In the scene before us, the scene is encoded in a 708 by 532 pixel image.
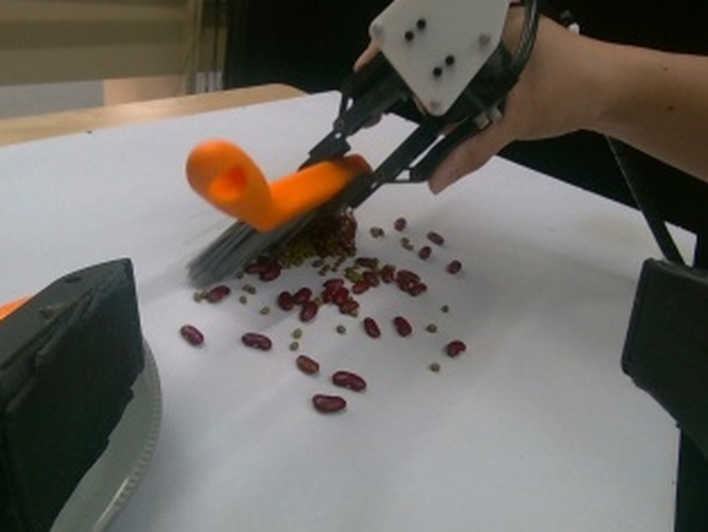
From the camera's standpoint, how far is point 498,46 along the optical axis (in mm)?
229

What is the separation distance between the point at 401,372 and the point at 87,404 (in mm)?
213

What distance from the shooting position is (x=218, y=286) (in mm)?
295

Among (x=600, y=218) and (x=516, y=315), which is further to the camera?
(x=600, y=218)

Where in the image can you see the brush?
(274, 193)

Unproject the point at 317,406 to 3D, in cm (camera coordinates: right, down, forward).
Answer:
(-1.8, 6.7, 23.5)

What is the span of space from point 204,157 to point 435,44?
0.389 ft

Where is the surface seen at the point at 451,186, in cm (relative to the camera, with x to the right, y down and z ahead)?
(10.1, -8.2, 51.8)

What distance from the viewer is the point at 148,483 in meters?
0.186

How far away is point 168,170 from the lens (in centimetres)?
40.5

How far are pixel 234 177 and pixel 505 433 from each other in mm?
182

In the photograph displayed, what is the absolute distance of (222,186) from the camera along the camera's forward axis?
18.5 centimetres

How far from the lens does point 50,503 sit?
0.211 ft

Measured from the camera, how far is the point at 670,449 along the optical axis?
26.8 cm

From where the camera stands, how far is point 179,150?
17.37 inches

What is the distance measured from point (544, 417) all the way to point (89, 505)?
218 mm

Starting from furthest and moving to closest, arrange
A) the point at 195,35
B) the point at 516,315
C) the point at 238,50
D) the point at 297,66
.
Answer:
1. the point at 195,35
2. the point at 238,50
3. the point at 297,66
4. the point at 516,315

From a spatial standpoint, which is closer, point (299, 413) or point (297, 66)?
point (299, 413)
